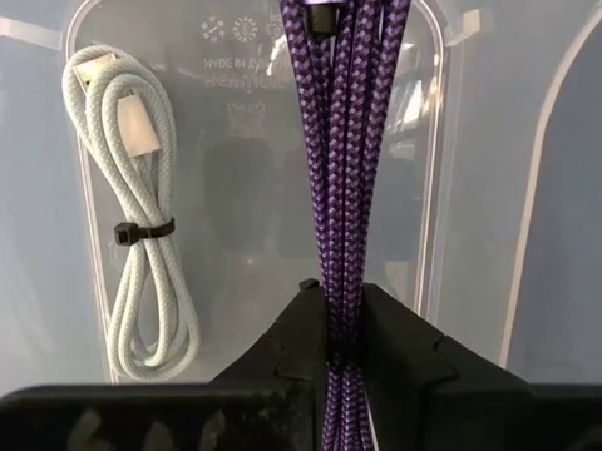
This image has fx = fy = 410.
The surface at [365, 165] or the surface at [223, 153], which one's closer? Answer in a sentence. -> It's the surface at [365, 165].
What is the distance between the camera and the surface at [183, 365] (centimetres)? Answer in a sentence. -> The camera is 15.7cm from the surface at [183, 365].
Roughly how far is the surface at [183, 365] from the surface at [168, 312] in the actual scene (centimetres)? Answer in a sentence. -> It comes to 2.7cm.
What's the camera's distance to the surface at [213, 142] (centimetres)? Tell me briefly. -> 13.7cm from the camera.
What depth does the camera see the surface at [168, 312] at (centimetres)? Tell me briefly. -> Depth: 14.3cm.
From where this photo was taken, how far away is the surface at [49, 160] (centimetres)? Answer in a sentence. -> I'd estimate 14.4cm.
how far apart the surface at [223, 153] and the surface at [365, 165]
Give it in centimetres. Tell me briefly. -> About 6.9cm apart.
